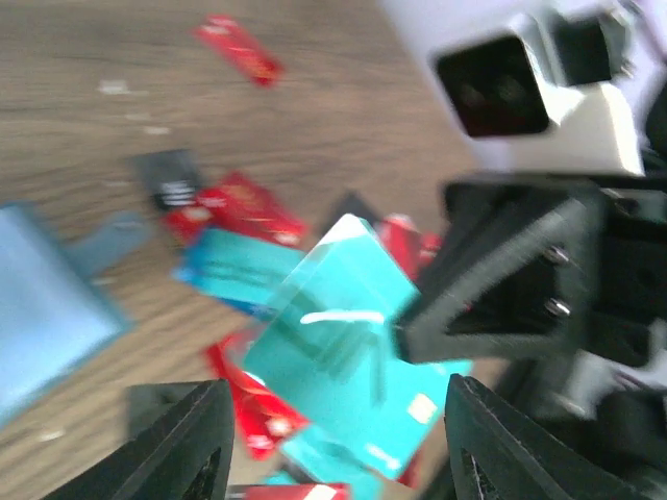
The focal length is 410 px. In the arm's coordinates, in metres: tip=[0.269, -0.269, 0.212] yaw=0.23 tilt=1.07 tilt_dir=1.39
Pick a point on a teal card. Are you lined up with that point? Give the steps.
Teal card: at (334, 355)
Going straight down, the gripper lands at: (284, 414)
Error right in the picture ≈ 0.011 m
Error up in the picture ≈ 0.016 m
Picture right, in the arm's axes = (cos(yaw), sin(yaw)) = (cos(0.23), sin(0.23)) = (0.974, 0.228)
Picture up, in the arm's axes = (-sin(yaw), cos(yaw)) = (-0.228, 0.974)
Move = error right × picture right + error up × picture up = 0.011 × (0.974, 0.228) + 0.016 × (-0.228, 0.974) = (0.007, 0.018) m
Target = tip + move = (0.269, -0.269) + (0.007, 0.018) = (0.276, -0.251) m
Length of the move = √(0.007² + 0.018²) = 0.019 m
Lined up (within 0.02 m)? 0.019 < 0.02, so yes
